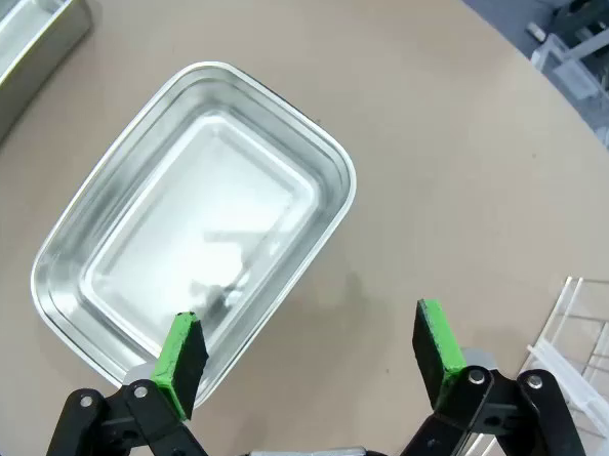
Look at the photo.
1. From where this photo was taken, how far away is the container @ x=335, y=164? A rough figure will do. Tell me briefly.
About 217 millimetres.
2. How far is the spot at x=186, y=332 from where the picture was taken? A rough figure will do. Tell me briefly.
Roughly 120 millimetres from the viewpoint.
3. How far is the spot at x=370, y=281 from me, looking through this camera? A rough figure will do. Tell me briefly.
Around 258 millimetres.
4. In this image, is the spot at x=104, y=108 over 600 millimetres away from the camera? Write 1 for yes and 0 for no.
0
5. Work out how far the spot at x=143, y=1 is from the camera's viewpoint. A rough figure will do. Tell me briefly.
The camera is 250 millimetres from the spot at x=143, y=1.
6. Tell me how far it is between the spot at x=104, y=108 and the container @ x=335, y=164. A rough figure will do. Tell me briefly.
About 176 millimetres apart.
